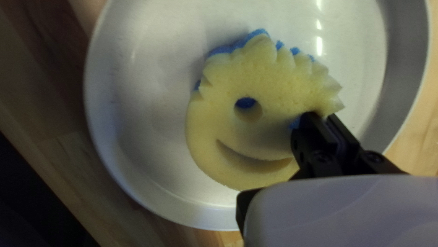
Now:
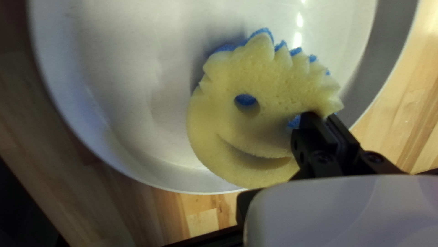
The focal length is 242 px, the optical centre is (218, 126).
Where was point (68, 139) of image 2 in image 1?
[120, 191]
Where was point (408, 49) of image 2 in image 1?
[430, 79]
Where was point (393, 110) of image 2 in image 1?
[422, 135]
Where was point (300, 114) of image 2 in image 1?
moved
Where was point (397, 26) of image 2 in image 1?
[413, 68]
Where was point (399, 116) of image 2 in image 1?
[429, 139]
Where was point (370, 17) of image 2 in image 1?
[385, 61]
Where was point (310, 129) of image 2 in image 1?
on the gripper
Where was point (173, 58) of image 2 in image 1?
hidden
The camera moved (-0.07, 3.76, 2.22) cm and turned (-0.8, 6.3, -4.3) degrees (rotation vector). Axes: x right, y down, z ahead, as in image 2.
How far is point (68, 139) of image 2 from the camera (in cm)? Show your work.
In image 1: (120, 191)
Lens distortion: small
Without the rotation = (120, 191) rotated by (0.8, -6.3, 4.3) degrees = (83, 182)
Disparity in y = 182 − 139 = 43 px
Pixels from centre = 182 − 126 = 56 px
Depth = (focal length × move down − pixels from centre × move ahead) ÷ disparity = (242 × 3.76 − 56 × 2.22) ÷ 43 = (909.92 − 124.32) ÷ 43 = 785.6 ÷ 43 = 18.3 cm
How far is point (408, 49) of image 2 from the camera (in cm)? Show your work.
In image 1: (430, 79)
Lens distortion: small
Without the rotation = (430, 79) rotated by (0.8, -6.3, 4.3) degrees = (390, 93)
Disparity in y = 93 − 49 = 44 px
Pixels from centre = 93 − 126 = -33 px
Depth = (focal length × move down − pixels from centre × move ahead) ÷ disparity = (242 × 3.76 − (-33) × 2.22) ÷ 44 = (909.92 − (-73.26)) ÷ 44 = 983.18 ÷ 44 = 22.3 cm
